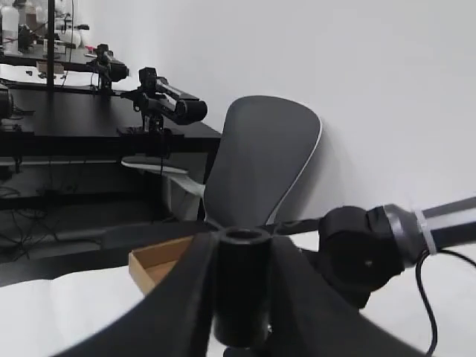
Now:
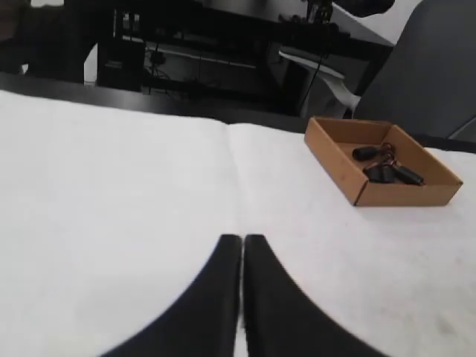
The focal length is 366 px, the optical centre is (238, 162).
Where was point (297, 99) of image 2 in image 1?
[160, 187]
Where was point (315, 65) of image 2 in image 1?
[158, 167]
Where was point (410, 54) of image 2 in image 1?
[232, 148]
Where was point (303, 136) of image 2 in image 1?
[127, 268]
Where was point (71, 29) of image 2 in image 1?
out of view
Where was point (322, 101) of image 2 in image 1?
[180, 191]
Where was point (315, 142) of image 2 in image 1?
[135, 272]
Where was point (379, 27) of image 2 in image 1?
[209, 122]
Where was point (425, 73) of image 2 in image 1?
[244, 162]
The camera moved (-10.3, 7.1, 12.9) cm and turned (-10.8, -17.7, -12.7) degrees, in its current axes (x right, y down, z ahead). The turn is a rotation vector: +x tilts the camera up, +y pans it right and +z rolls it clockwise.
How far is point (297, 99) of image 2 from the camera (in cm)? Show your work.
Match in image 1: (160, 187)
Lens distortion: small
With the camera's turn undone = (160, 187) rotated by (10.8, 17.7, 12.7) degrees = (278, 113)
Shift in x = 278 - 297 = -19 px
Pixels from centre = 278 - 238 = 40 px
Depth = (focal length × move right - pixels from centre × move ahead) / shift = (366 × (-10.3) - 40 × 12.9) / (-19) = (-3769.8 - 516) / (-19) = -4285.8 / (-19) = 225.6 cm
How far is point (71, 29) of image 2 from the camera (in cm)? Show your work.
Match in image 1: out of view, so can't triangulate
Estimated depth ≈ 120.7 cm
